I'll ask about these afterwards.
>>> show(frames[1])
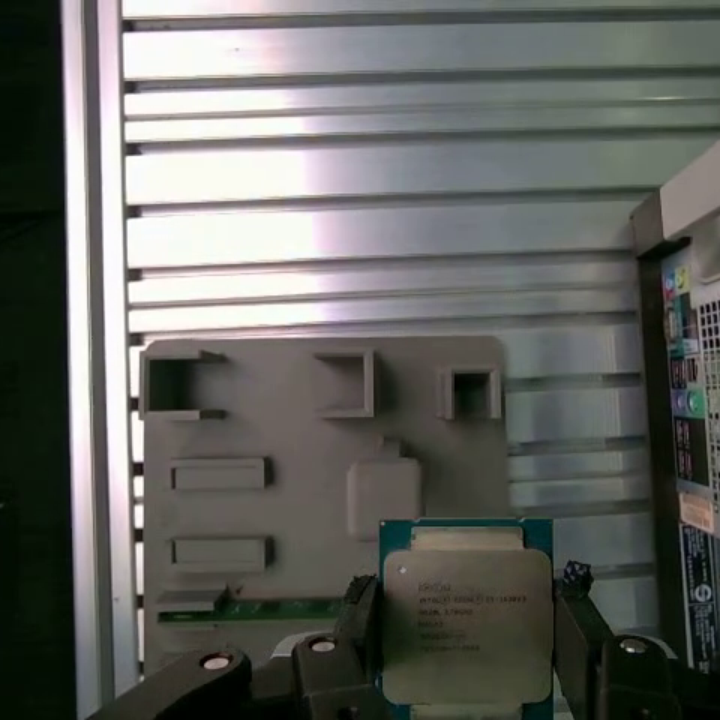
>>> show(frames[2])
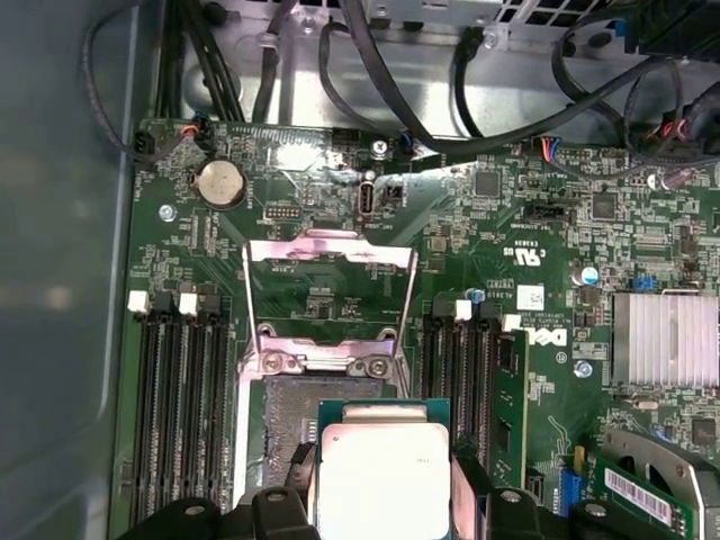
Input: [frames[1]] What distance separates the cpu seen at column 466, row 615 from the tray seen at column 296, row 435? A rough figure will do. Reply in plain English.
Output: Best guess: 231 millimetres.
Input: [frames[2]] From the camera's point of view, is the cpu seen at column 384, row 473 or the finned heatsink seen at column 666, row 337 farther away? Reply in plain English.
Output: That's the finned heatsink.
